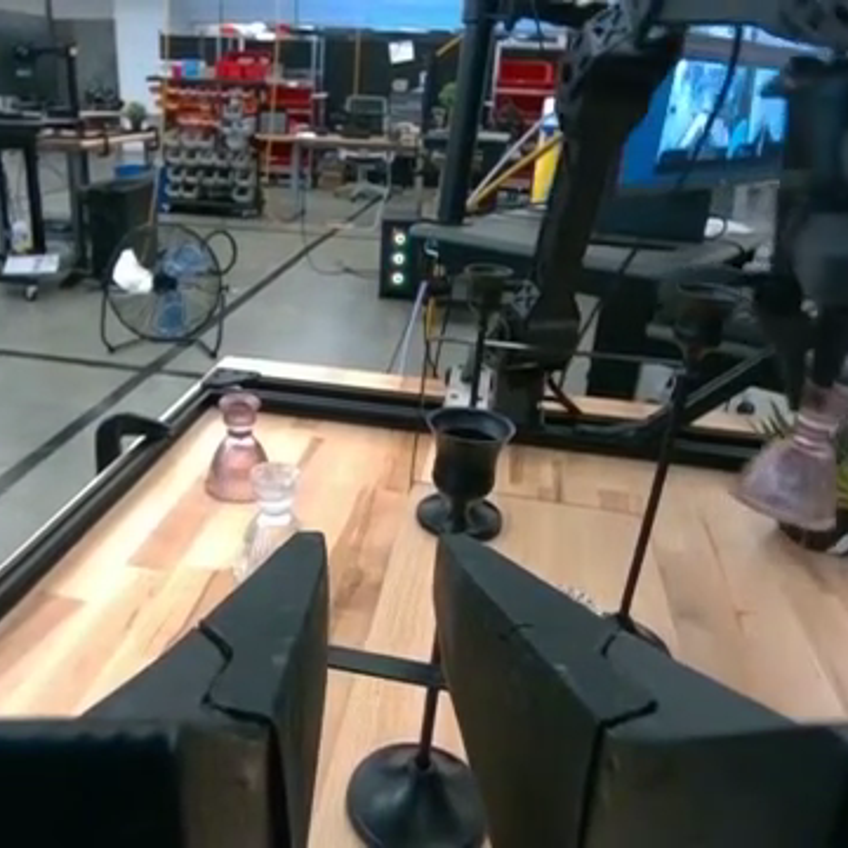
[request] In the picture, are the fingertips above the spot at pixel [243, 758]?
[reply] yes
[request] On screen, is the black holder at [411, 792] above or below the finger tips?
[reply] below
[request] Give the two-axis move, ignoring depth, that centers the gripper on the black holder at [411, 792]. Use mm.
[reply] 34 right, 231 down
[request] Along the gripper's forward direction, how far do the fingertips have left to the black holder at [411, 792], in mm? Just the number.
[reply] 184
